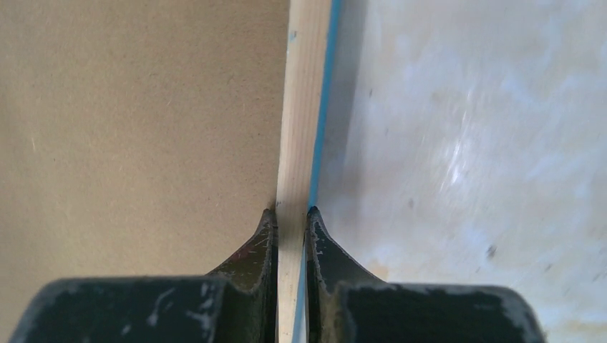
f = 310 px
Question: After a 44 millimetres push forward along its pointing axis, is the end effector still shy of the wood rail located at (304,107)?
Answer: no

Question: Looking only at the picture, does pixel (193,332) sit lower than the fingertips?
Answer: yes

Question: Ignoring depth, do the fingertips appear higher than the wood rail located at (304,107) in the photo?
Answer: no

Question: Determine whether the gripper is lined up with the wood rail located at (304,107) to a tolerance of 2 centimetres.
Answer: no

